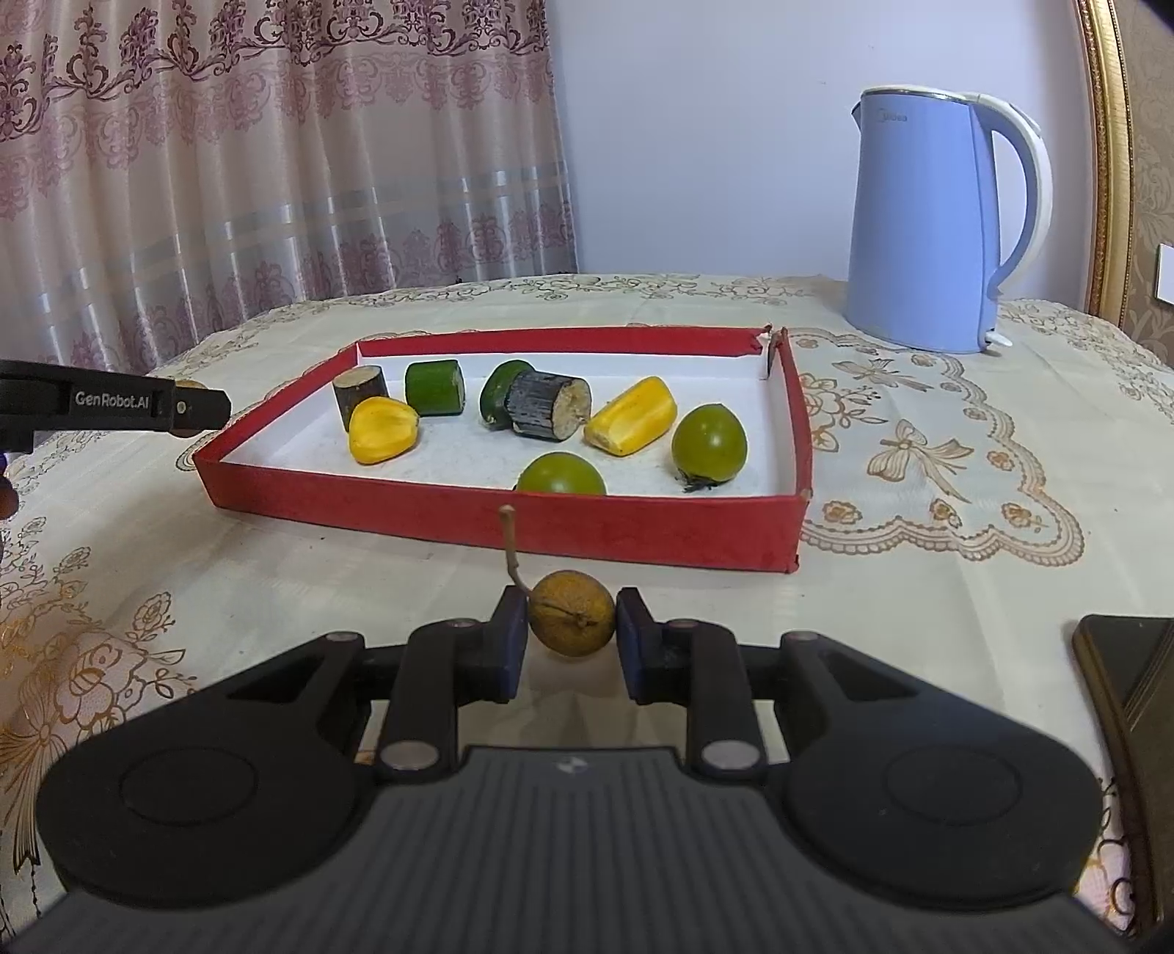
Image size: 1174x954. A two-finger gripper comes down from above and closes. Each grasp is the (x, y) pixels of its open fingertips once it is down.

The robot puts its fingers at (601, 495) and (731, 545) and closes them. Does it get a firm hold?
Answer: No

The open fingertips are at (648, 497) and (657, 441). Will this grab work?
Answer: No

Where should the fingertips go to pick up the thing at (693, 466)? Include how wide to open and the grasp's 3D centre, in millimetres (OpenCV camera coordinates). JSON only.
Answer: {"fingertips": [[640, 471], [776, 463]], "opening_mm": 66, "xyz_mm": [65, 1, 251]}

